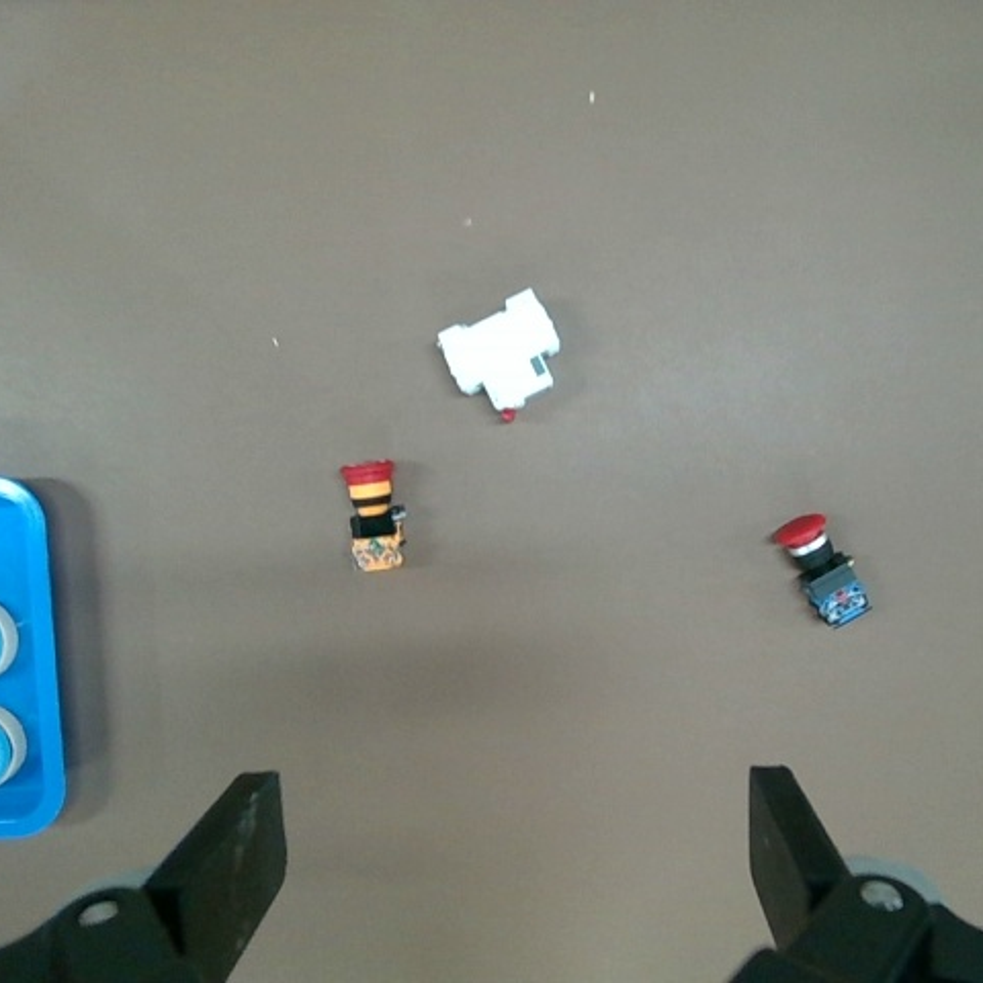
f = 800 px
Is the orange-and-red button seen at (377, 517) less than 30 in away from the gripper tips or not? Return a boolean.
true
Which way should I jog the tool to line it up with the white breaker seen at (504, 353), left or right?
left
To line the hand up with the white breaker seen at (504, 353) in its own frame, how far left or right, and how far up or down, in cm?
2.9 cm to the left; 11.2 cm up
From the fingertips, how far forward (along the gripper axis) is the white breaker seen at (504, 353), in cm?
40.1 cm
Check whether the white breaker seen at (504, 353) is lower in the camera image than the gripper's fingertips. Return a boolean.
false
